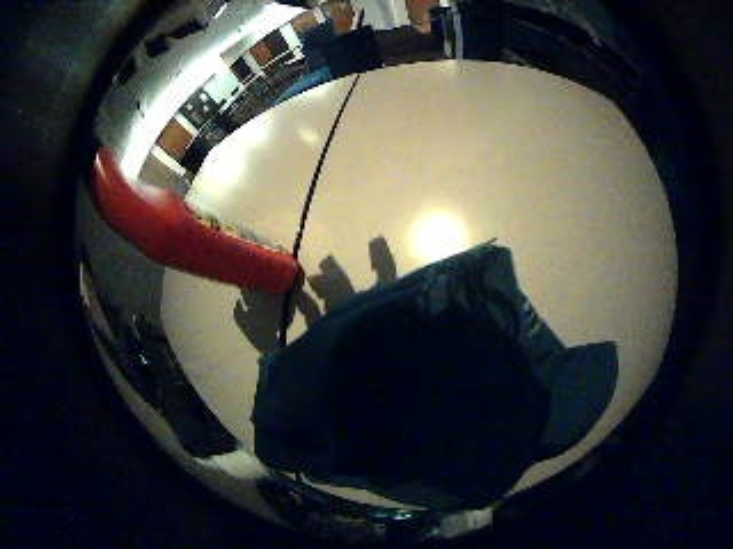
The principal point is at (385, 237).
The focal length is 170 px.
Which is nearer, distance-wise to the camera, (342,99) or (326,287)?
(326,287)

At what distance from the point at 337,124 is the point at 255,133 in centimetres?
35.2

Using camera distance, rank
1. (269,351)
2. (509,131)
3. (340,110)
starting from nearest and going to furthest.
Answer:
(269,351)
(509,131)
(340,110)

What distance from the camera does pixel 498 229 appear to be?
146 mm

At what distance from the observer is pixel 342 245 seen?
174mm

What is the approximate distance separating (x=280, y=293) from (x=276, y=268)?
53mm

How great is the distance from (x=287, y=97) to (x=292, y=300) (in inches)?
70.91

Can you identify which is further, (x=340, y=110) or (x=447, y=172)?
(x=340, y=110)

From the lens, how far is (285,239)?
7.70 inches

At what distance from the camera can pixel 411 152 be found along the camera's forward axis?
207mm

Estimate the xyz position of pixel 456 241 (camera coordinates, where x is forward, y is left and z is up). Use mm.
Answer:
(149, -60, -10)

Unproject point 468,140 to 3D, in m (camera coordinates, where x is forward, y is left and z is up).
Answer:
(0.196, -0.101, 0.115)

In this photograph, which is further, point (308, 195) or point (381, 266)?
point (308, 195)

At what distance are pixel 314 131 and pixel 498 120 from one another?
1.012ft

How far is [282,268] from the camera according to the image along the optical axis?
14.2 cm

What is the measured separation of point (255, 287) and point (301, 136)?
290mm

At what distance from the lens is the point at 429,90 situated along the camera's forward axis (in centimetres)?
26.3

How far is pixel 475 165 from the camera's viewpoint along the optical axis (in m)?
0.179

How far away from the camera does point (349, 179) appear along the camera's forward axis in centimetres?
20.9

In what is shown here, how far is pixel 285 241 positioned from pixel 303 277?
0.058m

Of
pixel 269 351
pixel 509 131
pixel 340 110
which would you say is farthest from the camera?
pixel 340 110

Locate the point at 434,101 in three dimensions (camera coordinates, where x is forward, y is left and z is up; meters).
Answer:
(0.245, -0.074, 0.217)

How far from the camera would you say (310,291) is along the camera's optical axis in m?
0.163
